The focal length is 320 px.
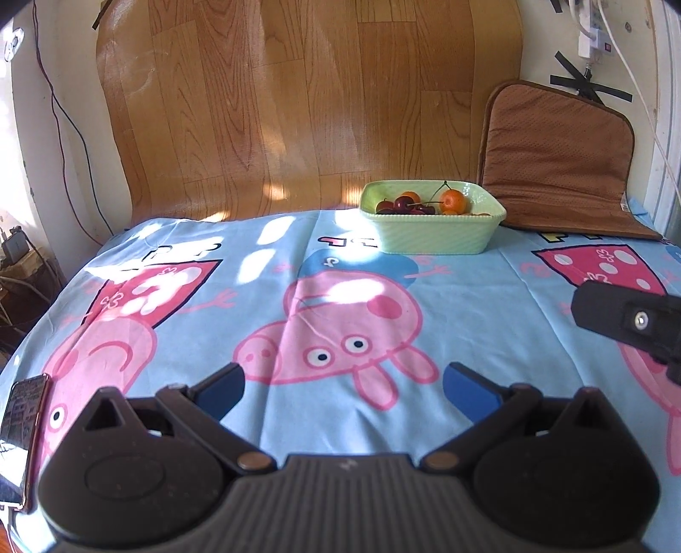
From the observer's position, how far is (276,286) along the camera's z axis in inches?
12.97

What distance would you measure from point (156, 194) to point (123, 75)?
27.1cm

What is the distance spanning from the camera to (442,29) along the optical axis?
345 mm

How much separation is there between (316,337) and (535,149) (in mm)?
500

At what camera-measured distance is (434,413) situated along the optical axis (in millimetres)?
193

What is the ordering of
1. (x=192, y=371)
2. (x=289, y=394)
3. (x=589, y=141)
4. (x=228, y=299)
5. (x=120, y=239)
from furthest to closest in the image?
1. (x=120, y=239)
2. (x=589, y=141)
3. (x=228, y=299)
4. (x=192, y=371)
5. (x=289, y=394)

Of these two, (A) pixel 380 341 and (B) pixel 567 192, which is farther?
(B) pixel 567 192

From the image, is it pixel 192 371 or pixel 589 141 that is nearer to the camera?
pixel 192 371

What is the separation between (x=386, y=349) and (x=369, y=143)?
0.386 meters

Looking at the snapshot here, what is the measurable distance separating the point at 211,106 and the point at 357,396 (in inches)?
20.61

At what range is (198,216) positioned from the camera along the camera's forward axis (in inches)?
21.48

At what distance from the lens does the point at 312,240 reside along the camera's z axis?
1.354ft

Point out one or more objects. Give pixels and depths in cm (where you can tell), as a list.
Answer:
- pale green dish (433, 236): 34.0 cm
- phone (23, 430)
- cartoon-print tablecloth (340, 306): 29.3 cm
- wood-pattern sheet (307, 101): 44.4 cm
- brown cushion (558, 157): 45.4 cm

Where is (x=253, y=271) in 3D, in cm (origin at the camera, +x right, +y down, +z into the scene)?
(-11.1, -2.5, 36.1)

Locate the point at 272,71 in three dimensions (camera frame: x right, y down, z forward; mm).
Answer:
(-122, -357, 412)

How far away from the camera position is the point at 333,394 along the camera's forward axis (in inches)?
8.41

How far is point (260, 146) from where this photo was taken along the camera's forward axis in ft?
1.639

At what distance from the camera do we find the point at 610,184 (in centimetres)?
46.9
